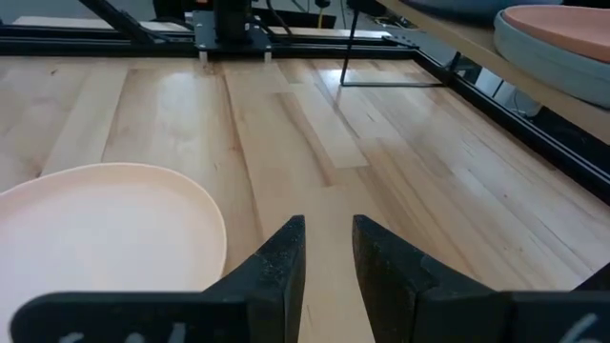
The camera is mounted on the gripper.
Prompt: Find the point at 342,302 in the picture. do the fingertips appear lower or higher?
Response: Higher

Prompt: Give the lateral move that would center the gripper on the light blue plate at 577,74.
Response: Right: 5.4 inches

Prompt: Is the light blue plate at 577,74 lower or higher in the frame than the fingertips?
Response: Higher

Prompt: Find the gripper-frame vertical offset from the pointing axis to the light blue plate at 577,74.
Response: Up: 1.9 inches

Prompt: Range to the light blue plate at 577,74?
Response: 6.5 inches

